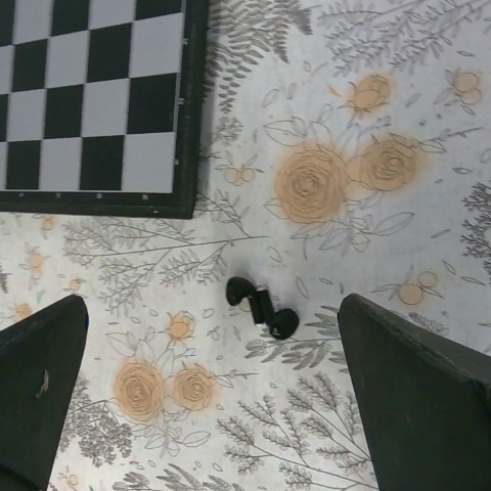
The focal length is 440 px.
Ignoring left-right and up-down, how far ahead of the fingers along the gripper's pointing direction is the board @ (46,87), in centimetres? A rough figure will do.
20

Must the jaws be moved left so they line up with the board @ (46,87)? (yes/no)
Yes

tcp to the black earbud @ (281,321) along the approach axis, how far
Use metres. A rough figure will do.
0.04

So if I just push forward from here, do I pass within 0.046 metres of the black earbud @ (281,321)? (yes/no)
No

